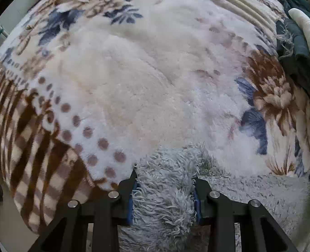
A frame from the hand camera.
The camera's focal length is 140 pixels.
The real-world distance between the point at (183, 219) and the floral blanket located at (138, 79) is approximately 14.4 cm.
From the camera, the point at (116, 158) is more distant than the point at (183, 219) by 4.9 cm.
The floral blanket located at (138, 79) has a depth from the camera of 15.3 cm.
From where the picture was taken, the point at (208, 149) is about 13.5 cm away.
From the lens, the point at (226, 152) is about 13.5 cm away.
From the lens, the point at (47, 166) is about 12.1 cm away.
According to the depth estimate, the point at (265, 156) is 13.4 cm from the camera.
